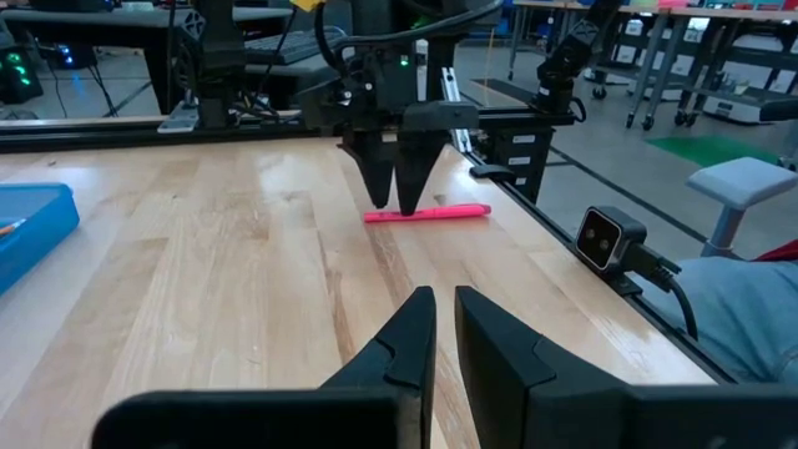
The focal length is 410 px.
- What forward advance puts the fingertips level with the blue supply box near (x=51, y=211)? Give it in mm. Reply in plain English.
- The remaining forward travel before the fingers are even with the blue supply box near (x=51, y=211) is 248 mm.
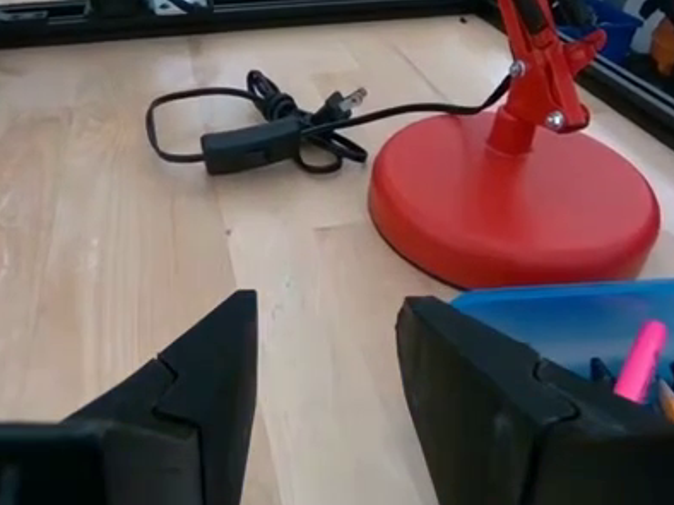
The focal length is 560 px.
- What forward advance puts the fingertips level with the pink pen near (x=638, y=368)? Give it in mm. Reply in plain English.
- The remaining forward travel before the fingers are even with the pink pen near (x=638, y=368) is 74 mm.
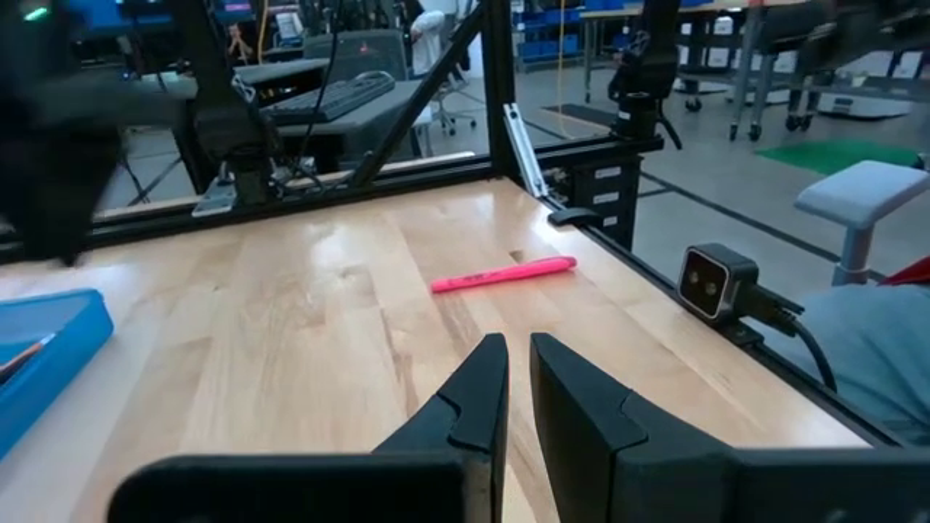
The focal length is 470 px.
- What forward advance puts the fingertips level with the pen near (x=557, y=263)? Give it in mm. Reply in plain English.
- The remaining forward travel before the fingers are even with the pen near (x=557, y=263) is 326 mm.
